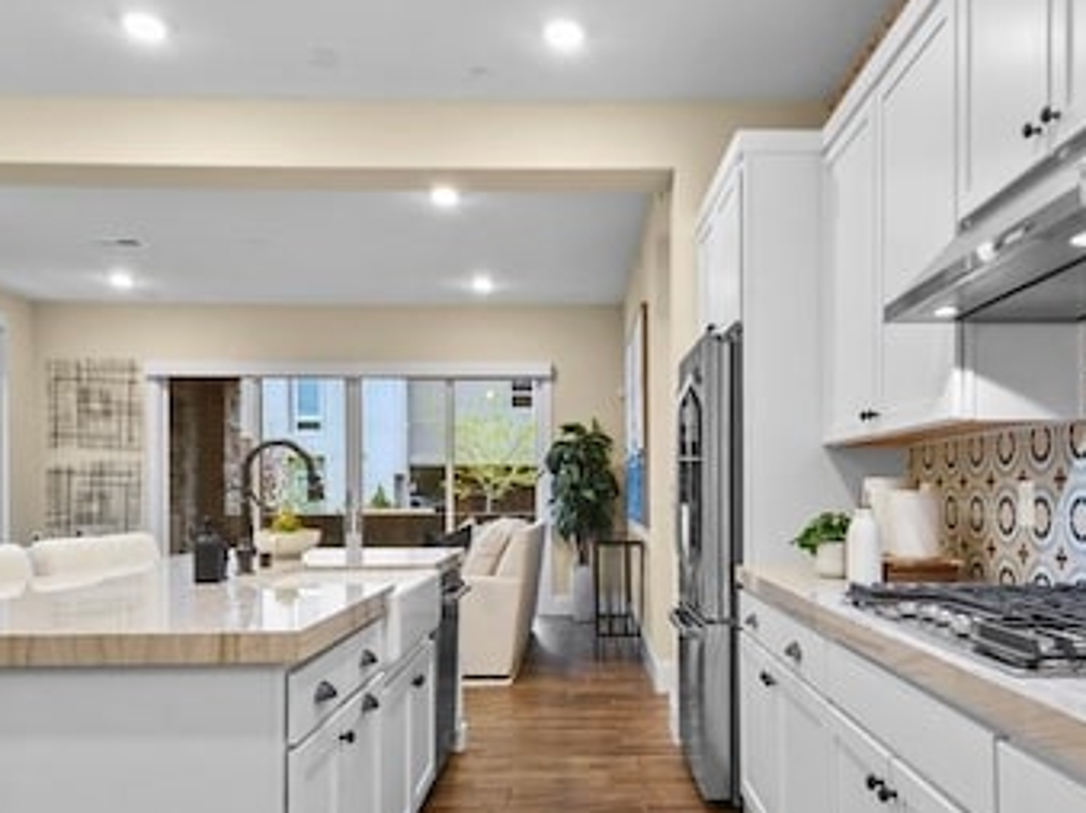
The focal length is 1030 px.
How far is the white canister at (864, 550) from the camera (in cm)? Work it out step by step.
Edges: (864, 507), (864, 585)
Physical size ≈ 20.6 cm
Size in pixels = 585 − 507 = 78 px
Depth = focal length × physical size / size in pixels = 1030 × 20.6 / 78 = 272.0 cm
